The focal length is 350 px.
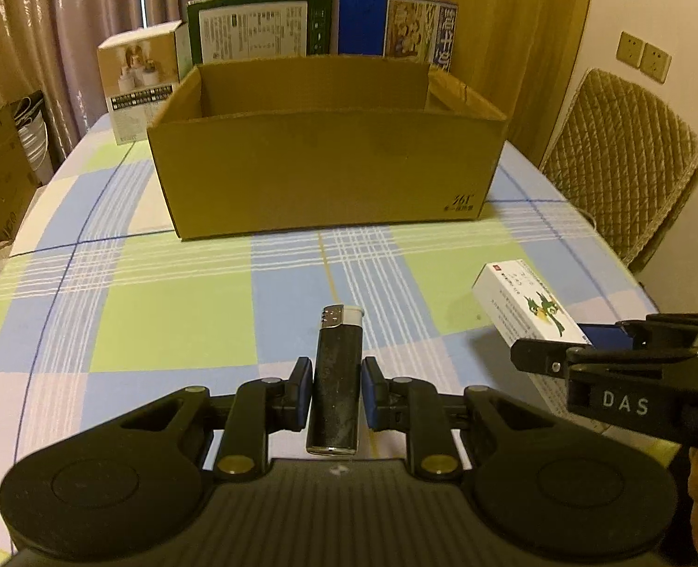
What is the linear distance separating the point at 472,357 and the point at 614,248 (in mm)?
737

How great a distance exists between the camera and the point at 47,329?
24.1 cm

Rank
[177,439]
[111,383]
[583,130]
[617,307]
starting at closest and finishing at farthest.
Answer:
[177,439] → [111,383] → [617,307] → [583,130]

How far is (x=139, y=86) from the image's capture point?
15.98 inches

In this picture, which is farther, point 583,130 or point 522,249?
point 583,130

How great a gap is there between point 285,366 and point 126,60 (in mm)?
507

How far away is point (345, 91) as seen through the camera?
1.444ft

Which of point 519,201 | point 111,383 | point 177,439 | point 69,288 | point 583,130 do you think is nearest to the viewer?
point 177,439

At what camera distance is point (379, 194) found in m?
0.336

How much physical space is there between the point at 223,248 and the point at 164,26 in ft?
1.358

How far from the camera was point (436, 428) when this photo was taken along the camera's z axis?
0.077 metres

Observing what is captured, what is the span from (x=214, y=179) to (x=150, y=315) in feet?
0.440

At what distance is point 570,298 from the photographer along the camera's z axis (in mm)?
319

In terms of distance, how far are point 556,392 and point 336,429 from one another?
124 millimetres

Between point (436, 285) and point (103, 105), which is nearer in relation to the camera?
point (436, 285)

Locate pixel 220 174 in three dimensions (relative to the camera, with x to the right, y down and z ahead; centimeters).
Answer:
(-11.4, -9.6, 28.4)

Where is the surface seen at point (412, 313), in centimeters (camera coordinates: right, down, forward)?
(5.4, 2.5, 29.4)

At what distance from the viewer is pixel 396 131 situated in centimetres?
28.2

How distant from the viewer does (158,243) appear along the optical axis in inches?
12.94

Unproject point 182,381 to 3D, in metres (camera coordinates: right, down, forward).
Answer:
(-0.124, 0.074, 0.233)

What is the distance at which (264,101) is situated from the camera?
43.0 cm

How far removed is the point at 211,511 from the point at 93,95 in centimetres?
174.6
